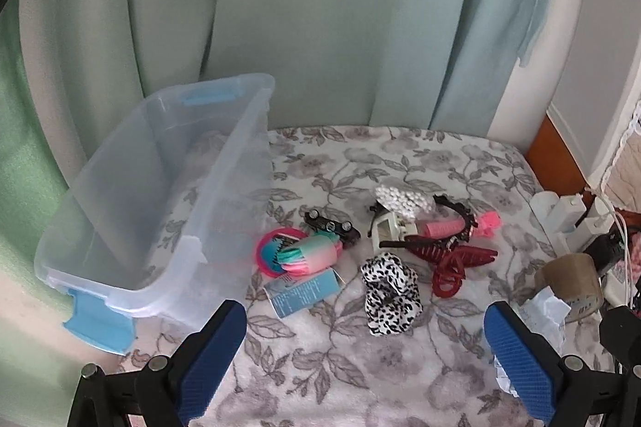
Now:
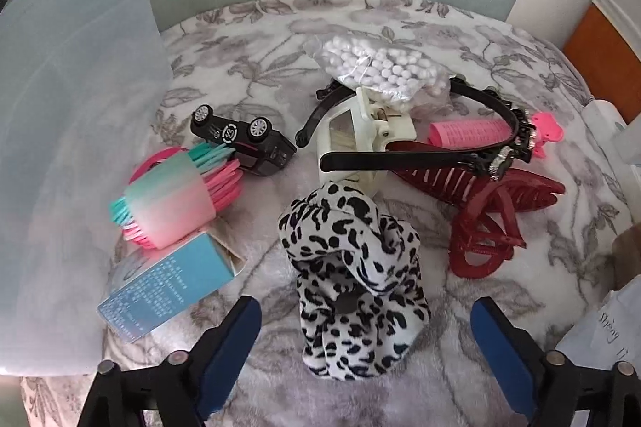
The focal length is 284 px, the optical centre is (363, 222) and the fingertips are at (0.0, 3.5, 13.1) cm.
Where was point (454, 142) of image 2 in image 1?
[436, 234]
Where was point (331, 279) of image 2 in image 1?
[382, 290]
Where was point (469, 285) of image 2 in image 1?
[443, 300]
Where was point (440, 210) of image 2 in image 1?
[429, 266]
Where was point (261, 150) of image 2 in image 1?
[347, 236]
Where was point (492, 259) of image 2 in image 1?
[453, 288]
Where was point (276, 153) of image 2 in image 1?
[354, 239]
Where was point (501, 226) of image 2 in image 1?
[457, 272]
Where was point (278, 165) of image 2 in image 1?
[353, 244]
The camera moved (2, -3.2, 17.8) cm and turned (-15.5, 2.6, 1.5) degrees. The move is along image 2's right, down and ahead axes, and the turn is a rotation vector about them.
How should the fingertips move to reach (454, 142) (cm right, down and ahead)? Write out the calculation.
In image 1: (436, 234)
Lens distortion: small
Without the rotation = (436, 234) rotated by (15.5, -2.6, -1.5) degrees = (423, 154)
Parallax in x = 423 - 454 = -31 px
Pixels from centre = 423 - 363 = 60 px
Depth = (focal length * move right - pixels from centre * move ahead) / parallax = (284 * 2 - 60 * 17.8) / (-31) = (568 - 1068) / (-31) = -500 / (-31) = 16.1 cm
Right of the camera ≈ 5.6 cm
Down from the camera ≈ -4.9 cm
From the fingertips = (right, down, depth) - fingertips = (5.6, -4.9, 16.1) - (0.0, 3.5, 13.1) = (5.6, -8.4, 3.0) cm
If I closed now, would that point be between the fingertips? no
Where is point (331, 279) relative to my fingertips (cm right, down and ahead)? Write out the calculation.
In image 1: (382, 290)
Lens distortion: small
Without the rotation = (382, 290) rotated by (15.5, -2.6, -1.5) degrees = (369, 212)
Parallax in y = 212 - 279 = -67 px
Pixels from centre = 212 - 222 = -10 px
Depth = (focal length * move down - pixels from centre * move ahead) / parallax = (284 * (-3.2) - (-10) * 17.8) / (-67) = (-908.8 - (-178)) / (-67) = -730.8 / (-67) = 10.9 cm
Right of the camera = (x - centre x) * depth / focal length = (331 - 363) * 10.9 / 284 = -1.2 cm
Down from the camera = (y - centre y) * depth / focal length = (279 - 222) * 10.9 / 284 = 2.2 cm
From the fingertips = (right, down, depth) - fingertips = (-1.2, 2.2, 10.9) - (0.0, 3.5, 13.1) = (-1.2, -1.3, -2.2) cm
If I closed now, would that point be between the fingertips? maybe
